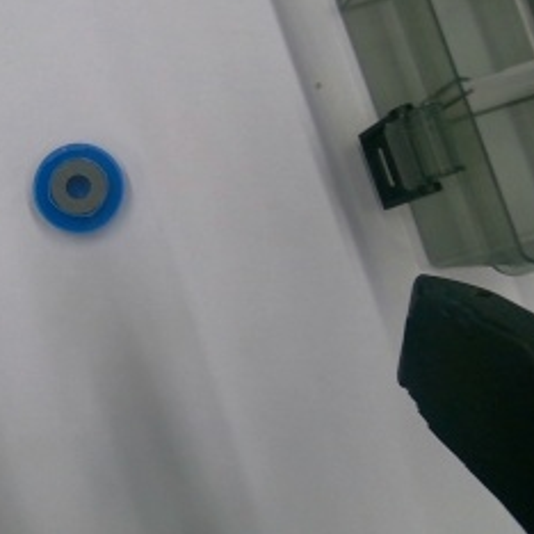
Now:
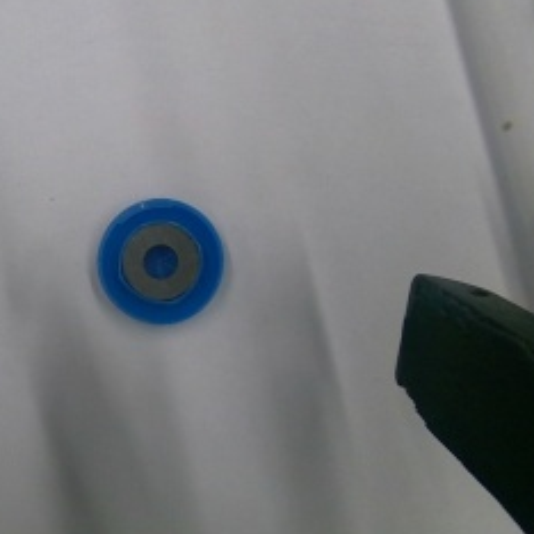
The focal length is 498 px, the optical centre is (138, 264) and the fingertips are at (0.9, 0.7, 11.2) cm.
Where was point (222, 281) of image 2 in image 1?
[124, 196]
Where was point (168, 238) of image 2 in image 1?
[82, 170]
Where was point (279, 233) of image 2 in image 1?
[164, 163]
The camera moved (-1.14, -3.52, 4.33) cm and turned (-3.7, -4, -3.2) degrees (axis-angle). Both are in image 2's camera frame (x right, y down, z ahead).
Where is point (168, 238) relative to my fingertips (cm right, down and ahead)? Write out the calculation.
In image 1: (82, 170)
Lens distortion: small
Corrected for the turn = (82, 170) rotated by (3.7, 4, 3.2) degrees = (123, 135)
Disparity in y = 135 - 238 = -103 px
Pixels from centre = 135 - 264 = -129 px
Depth = (focal length * move down - pixels from centre * move ahead) / disparity = (498 * (-3.52) - (-129) * 4.33) / (-103) = (-1752.96 - (-558.57)) / (-103) = -1194.39 / (-103) = 11.6 cm
Right of the camera = (x - centre x) * depth / focal length = (168 - 138) * 11.6 / 498 = 0.7 cm
Down from the camera = (y - centre y) * depth / focal length = (238 - 264) * 11.6 / 498 = -0.6 cm
From the fingertips = (right, down, depth) - fingertips = (0.7, -0.6, 11.6) - (0.9, 0.7, 11.2) = (-0.2, -1.3, 0.4) cm
Between the fingers? maybe
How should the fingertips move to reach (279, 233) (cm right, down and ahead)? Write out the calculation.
In image 1: (164, 163)
Lens distortion: small
Corrected for the turn = (164, 163) rotated by (3.7, 4, 3.2) degrees = (206, 131)
Disparity in y = 131 - 233 = -102 px
Pixels from centre = 131 - 264 = -133 px
Depth = (focal length * move down - pixels from centre * move ahead) / disparity = (498 * (-3.52) - (-133) * 4.33) / (-102) = (-1752.96 - (-575.89)) / (-102) = -1177.07 / (-102) = 11.5 cm
Right of the camera = (x - centre x) * depth / focal length = (279 - 138) * 11.5 / 498 = 3.3 cm
Down from the camera = (y - centre y) * depth / focal length = (233 - 264) * 11.5 / 498 = -0.7 cm
From the fingertips = (right, down, depth) - fingertips = (3.3, -0.7, 11.5) - (0.9, 0.7, 11.2) = (2.4, -1.4, 0.3) cm
Between the fingers? maybe
